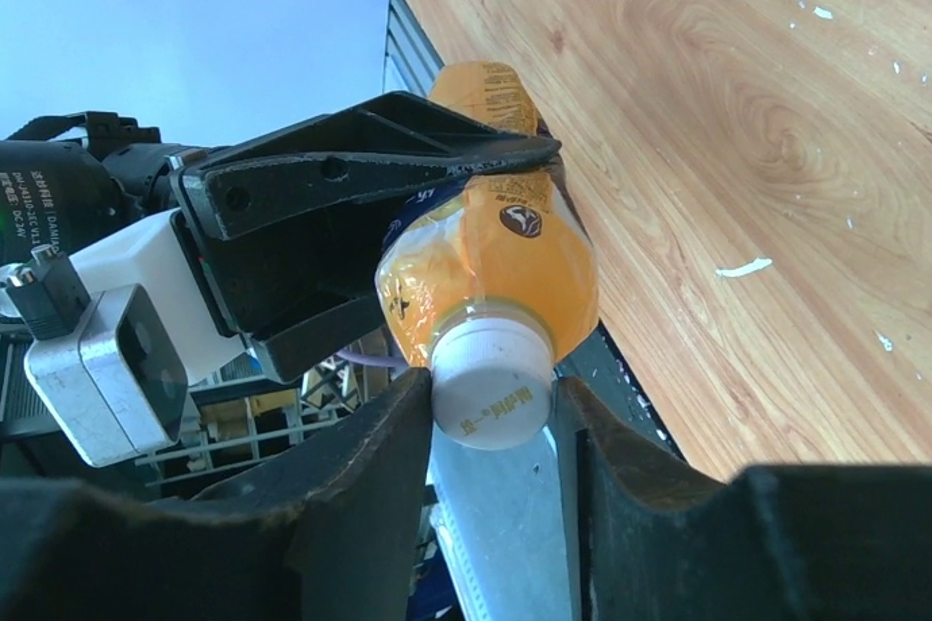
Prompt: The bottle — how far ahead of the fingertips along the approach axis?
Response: About 0.026 metres.

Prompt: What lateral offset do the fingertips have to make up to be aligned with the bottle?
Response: 0.002 metres to the left.

